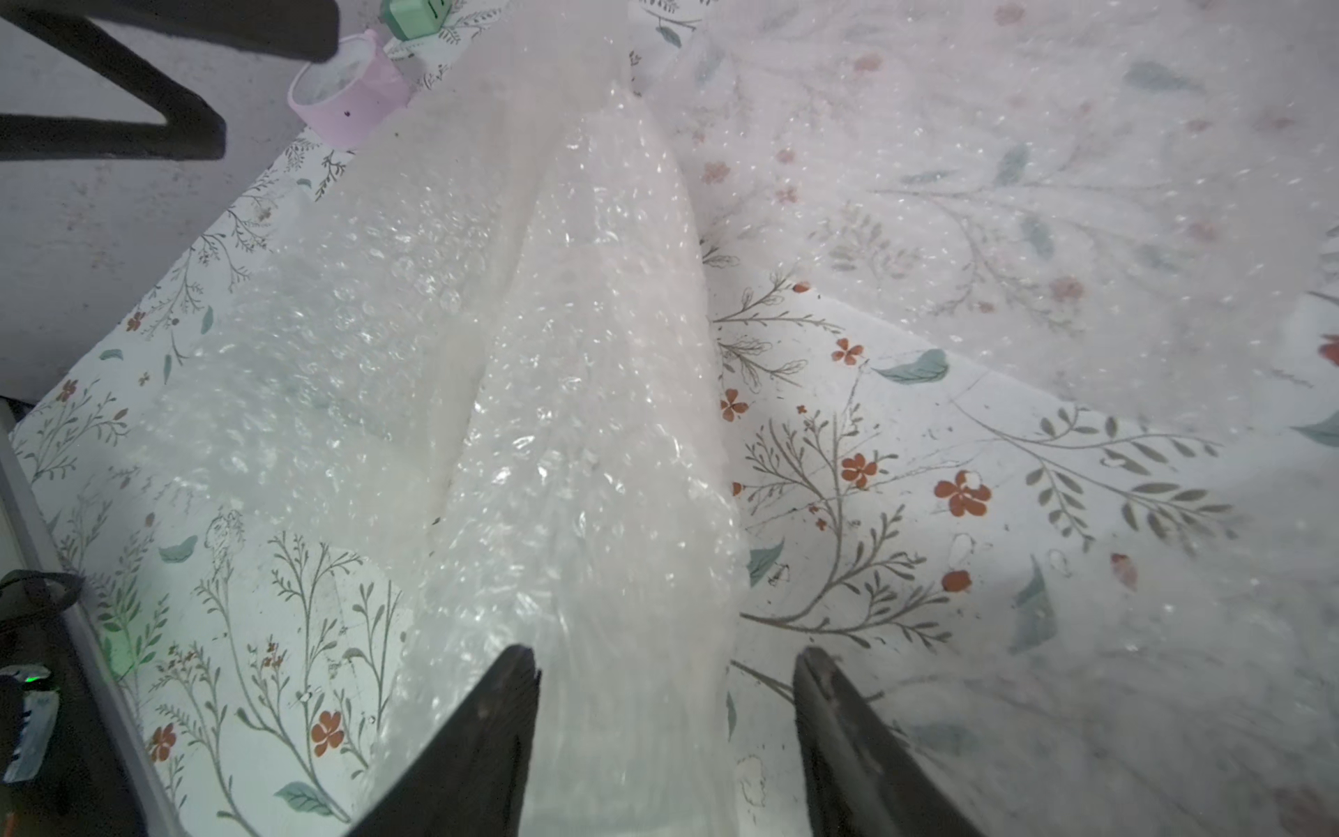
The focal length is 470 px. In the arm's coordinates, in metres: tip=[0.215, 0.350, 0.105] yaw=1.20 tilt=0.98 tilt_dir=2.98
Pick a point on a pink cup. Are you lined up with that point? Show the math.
Pink cup: pixel (351, 91)
Going straight down, the gripper lands at: (736, 677)
Gap right in the image: about -0.260 m
Gap up in the image: about 0.362 m
Image right, in the arm's axes = (cos(yaw), sin(yaw)) = (cos(1.20), sin(1.20)) = (0.362, 0.932)
Image up, in the arm's axes = (-sin(yaw), cos(yaw)) = (-0.932, 0.362)
Move = gap right * image right + gap up * image up = -0.260 * (0.362, 0.932) + 0.362 * (-0.932, 0.362) = (-0.432, -0.111) m
New position = tip + move = (0.215, 0.350) + (-0.432, -0.111) = (-0.217, 0.239) m
Length of the move = sqrt((-0.432)^2 + (-0.111)^2) = 0.446 m
Lined up (within 0.02 m)? 0.446 >= 0.02, so no
